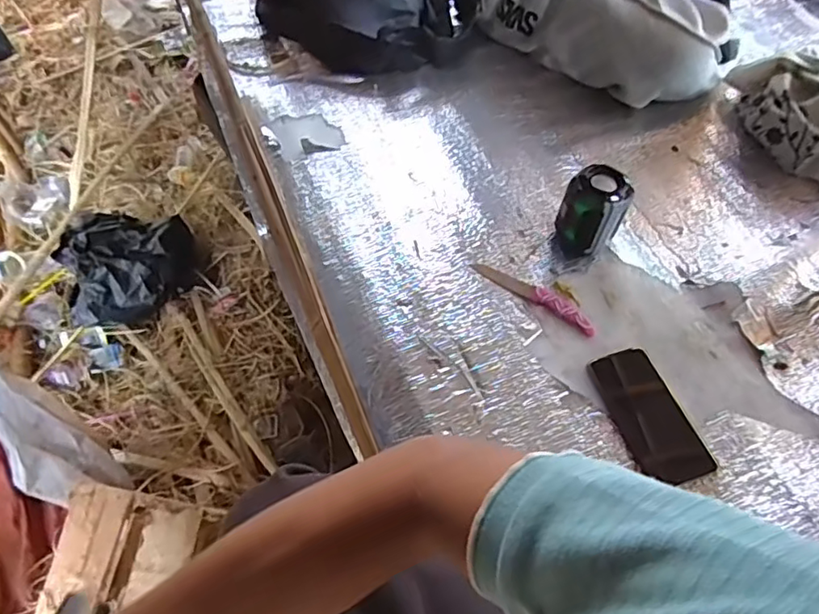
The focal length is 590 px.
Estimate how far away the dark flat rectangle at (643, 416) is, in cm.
68.7
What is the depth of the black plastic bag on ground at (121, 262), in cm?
145.5
